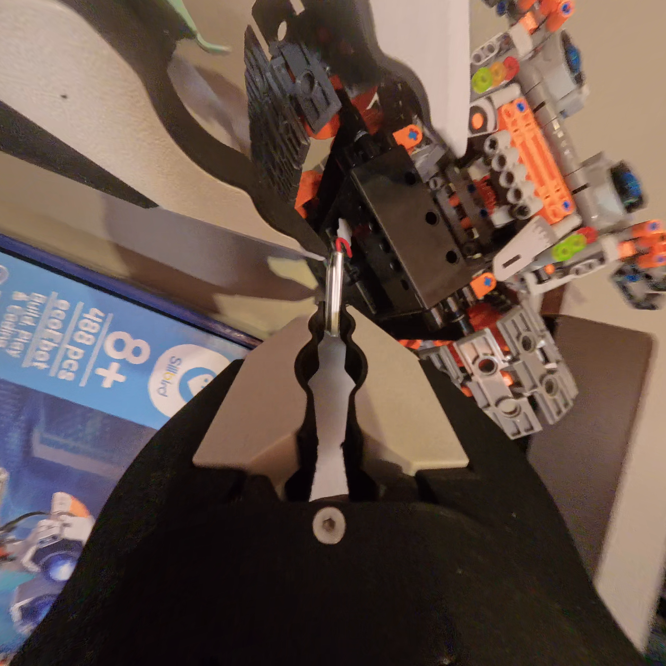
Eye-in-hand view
The distance between the lens and the dark grey mat at (x=594, y=396) is 24 centimetres.
The estimated depth of the point at (x=200, y=277) from the camera is 20 centimetres.
Depth comparison of the point at (x=344, y=141) and the point at (x=320, y=285): the farther is the point at (x=320, y=285).
The range from the camera to the black box at (x=414, y=216) is 10 centimetres.
